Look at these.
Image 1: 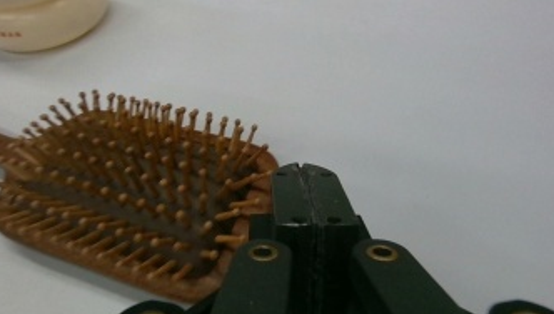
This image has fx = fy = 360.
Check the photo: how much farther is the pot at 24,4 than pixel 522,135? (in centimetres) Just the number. 4.0
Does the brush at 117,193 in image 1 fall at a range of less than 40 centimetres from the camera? Yes
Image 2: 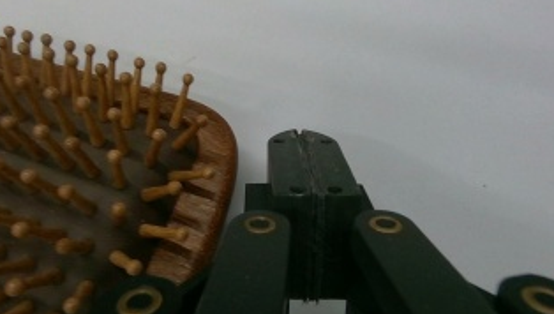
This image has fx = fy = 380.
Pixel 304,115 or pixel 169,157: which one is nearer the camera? pixel 169,157
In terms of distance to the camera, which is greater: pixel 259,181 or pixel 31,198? pixel 259,181
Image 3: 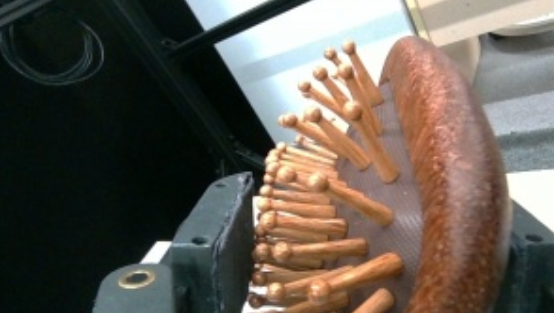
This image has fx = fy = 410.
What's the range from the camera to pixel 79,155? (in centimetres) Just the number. 133.2
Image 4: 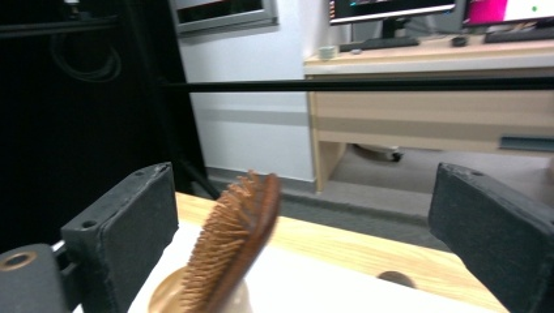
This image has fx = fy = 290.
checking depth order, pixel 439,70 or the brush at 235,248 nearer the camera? brush at 235,248
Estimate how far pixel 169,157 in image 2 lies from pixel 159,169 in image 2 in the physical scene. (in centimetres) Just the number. 0.4
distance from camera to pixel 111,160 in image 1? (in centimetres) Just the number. 16.4
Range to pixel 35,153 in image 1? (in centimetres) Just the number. 17.0
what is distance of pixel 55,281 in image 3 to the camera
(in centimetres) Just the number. 123.7
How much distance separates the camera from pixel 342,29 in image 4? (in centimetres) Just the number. 179.3
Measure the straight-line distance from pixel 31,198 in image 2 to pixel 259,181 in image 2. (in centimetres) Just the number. 5.9
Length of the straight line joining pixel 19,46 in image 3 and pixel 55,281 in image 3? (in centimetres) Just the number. 68.9
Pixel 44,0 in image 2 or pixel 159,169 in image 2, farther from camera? pixel 44,0 in image 2
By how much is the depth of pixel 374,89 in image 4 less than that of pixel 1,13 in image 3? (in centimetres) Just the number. 22.3
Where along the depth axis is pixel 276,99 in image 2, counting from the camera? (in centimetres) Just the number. 13.2
